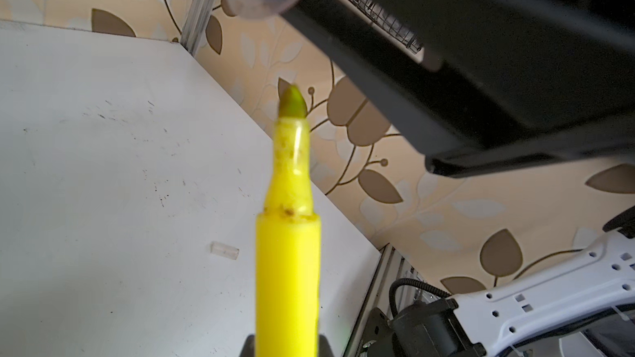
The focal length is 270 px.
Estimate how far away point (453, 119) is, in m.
0.07
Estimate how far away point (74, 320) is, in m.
0.25
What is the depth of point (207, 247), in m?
0.37
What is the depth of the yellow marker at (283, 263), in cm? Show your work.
True span ≈ 1.4 cm
Endpoints: (256, 263), (319, 263)
Span in pixels = 319 − 256 = 63 px
Distance = focal length × true span ÷ span in pixels = 270 × 1.4 ÷ 63 = 6.0 cm
